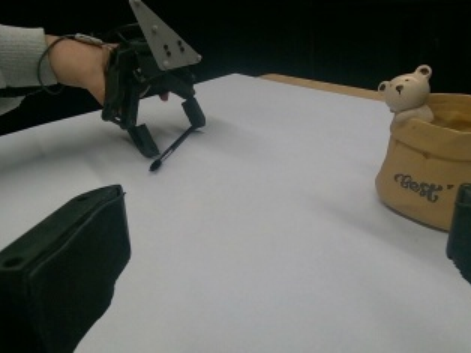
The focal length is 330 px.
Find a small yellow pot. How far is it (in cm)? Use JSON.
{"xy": [450, 152], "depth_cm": 19.6}
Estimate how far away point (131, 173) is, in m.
0.36
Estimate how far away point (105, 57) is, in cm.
38.1
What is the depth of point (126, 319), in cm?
19.1
